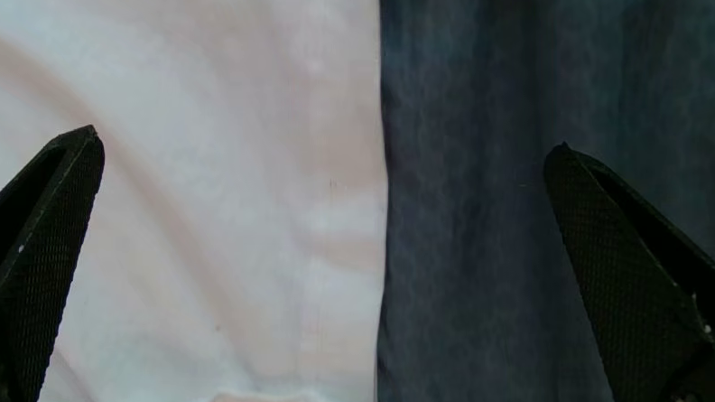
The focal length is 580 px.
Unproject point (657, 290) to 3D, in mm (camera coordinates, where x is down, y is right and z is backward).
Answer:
(13, 42, -90)

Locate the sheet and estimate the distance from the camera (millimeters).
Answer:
(597, 27), 145 millimeters

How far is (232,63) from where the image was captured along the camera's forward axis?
7.75 inches

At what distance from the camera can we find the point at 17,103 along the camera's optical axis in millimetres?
232

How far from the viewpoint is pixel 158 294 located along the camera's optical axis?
220mm

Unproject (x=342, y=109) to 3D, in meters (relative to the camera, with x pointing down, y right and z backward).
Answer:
(-0.029, -0.005, -0.184)

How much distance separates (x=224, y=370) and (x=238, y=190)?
0.065 metres

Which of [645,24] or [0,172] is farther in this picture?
[0,172]

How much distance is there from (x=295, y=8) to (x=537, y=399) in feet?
0.456

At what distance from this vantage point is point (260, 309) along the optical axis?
0.667 feet

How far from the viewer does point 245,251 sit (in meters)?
0.205

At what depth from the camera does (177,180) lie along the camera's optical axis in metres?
0.210

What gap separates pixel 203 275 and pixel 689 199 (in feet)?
0.499

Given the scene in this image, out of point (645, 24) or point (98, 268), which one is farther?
point (98, 268)

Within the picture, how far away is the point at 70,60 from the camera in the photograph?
0.217 meters

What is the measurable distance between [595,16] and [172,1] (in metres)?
0.138

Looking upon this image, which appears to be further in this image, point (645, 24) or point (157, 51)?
point (157, 51)

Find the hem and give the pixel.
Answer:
[362,207]

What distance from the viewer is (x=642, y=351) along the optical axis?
0.095m
